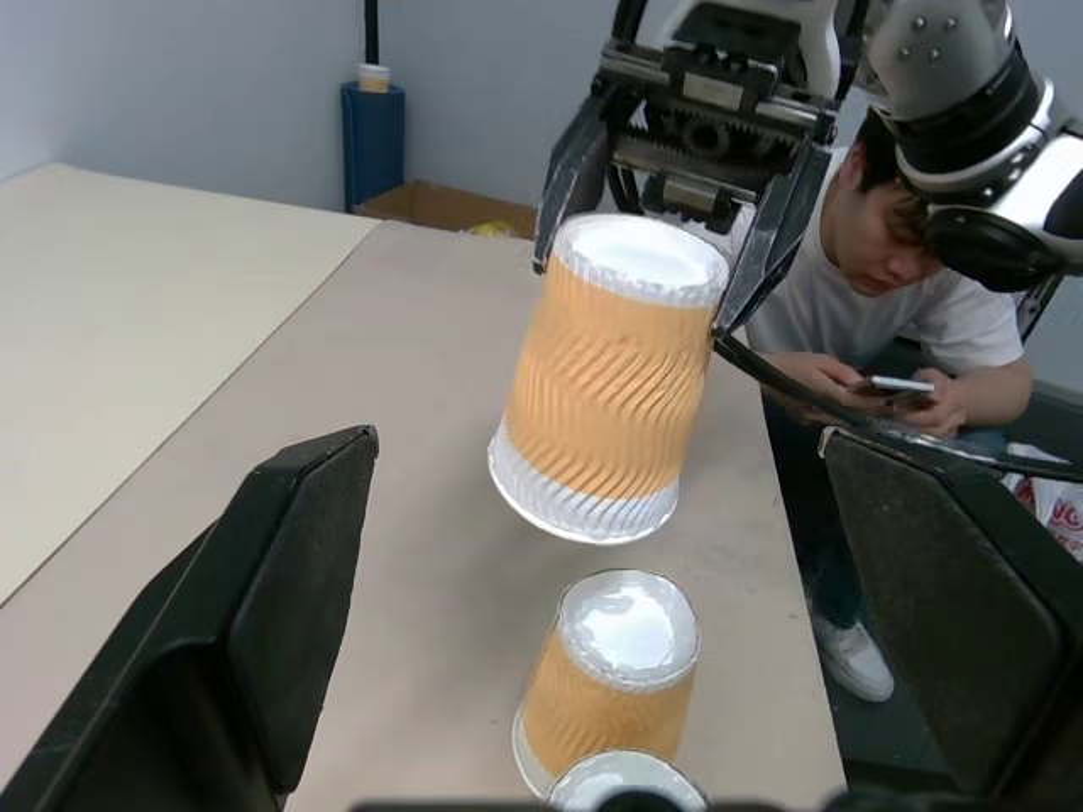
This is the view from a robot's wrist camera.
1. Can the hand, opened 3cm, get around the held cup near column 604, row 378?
nope
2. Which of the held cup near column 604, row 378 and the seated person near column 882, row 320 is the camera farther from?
The seated person is deeper.
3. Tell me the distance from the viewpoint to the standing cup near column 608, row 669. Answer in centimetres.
About 21.8cm.
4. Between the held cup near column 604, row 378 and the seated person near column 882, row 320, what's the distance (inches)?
I'd say 35.1in.
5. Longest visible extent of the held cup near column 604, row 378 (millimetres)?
108mm.
